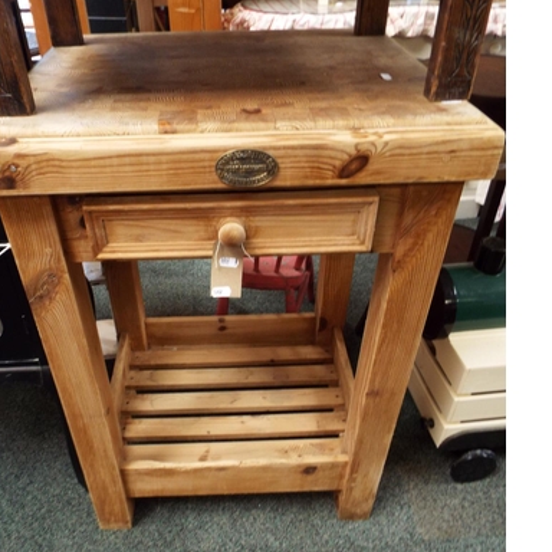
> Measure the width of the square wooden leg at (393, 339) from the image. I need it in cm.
roughly 7.8 cm
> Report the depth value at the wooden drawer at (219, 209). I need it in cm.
roughly 86.8 cm
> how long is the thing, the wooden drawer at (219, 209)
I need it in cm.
roughly 36.8 cm
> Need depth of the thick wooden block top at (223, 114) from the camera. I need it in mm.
roughly 866 mm
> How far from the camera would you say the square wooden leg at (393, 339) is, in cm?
roughly 101.2 cm
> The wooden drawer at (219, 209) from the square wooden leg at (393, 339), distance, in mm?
roughly 337 mm
